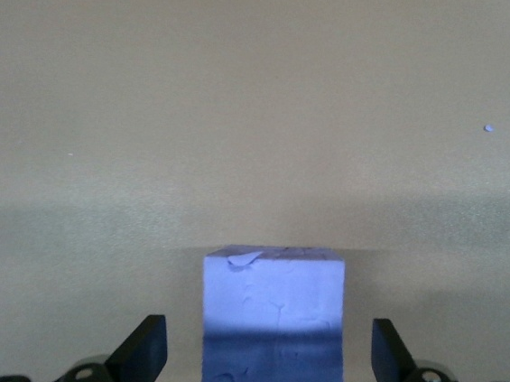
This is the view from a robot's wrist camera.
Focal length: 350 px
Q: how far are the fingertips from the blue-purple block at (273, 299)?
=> 1.0 inches
